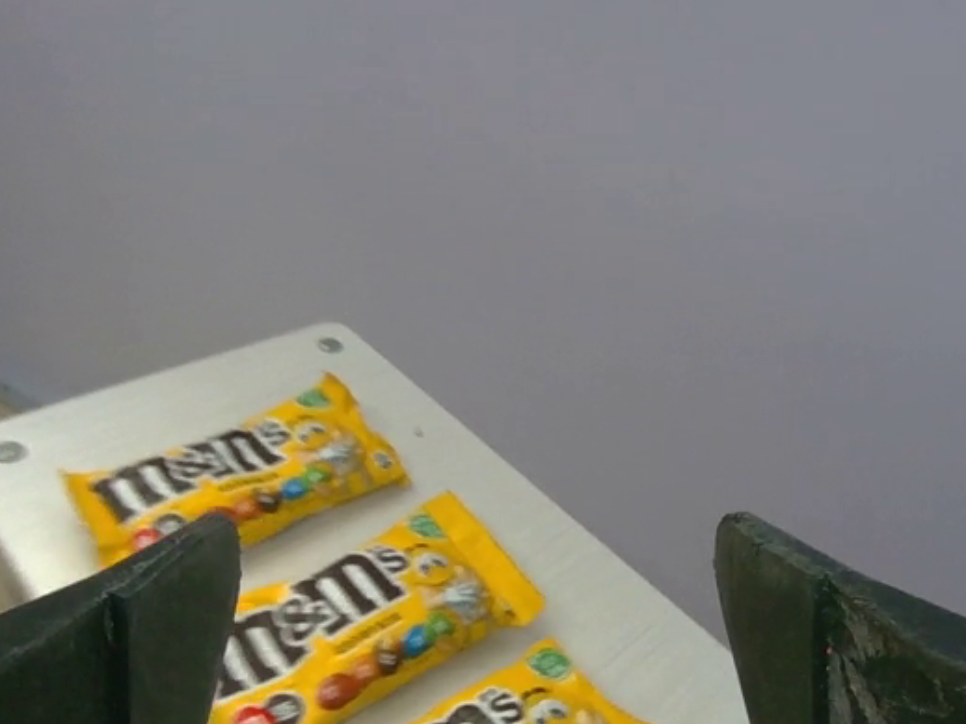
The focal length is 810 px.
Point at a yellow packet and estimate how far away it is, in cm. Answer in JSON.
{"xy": [281, 468], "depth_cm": 33.0}
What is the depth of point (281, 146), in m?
0.56
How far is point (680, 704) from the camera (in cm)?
30.3
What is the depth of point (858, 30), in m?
0.39
